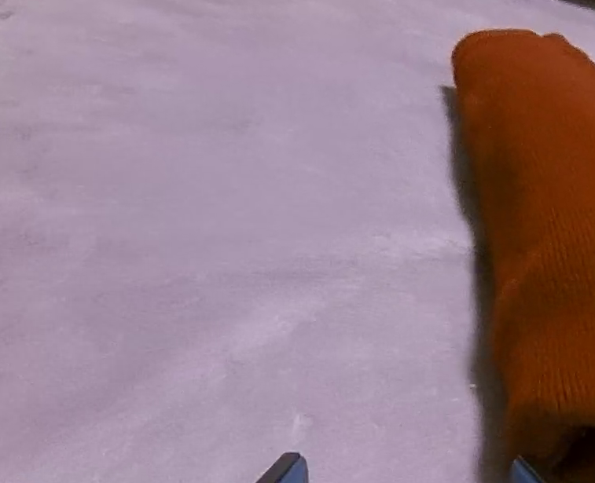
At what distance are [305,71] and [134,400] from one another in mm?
215

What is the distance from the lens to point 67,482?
0.152 meters

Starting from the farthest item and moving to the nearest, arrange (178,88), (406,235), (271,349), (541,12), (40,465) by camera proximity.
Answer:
(541,12)
(178,88)
(406,235)
(271,349)
(40,465)

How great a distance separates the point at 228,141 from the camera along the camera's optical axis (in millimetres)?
275

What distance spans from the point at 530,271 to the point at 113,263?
150 mm

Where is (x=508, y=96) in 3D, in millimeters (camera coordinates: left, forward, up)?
(-90, 242, 66)

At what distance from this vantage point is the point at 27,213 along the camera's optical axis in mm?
234

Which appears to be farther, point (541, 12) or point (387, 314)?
point (541, 12)

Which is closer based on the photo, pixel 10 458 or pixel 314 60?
pixel 10 458

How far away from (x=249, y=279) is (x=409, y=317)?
60 mm

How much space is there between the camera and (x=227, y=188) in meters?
0.252

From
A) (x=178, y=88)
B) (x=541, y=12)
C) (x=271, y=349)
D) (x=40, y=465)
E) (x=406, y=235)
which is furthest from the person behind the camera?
(x=541, y=12)

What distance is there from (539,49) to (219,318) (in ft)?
0.659

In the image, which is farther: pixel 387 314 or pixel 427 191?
pixel 427 191

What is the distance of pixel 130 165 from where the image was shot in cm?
25.9

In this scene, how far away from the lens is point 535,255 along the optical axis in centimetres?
17.7

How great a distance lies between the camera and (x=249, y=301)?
209mm

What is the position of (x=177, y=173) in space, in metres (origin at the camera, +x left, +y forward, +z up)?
(0.054, 0.257, 0.031)

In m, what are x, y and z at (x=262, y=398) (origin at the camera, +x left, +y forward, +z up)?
(0.012, 0.179, -0.049)

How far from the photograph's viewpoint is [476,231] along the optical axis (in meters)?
0.244

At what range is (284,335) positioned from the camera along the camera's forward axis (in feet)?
0.648

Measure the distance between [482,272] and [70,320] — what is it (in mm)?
158

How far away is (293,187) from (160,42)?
0.153 m
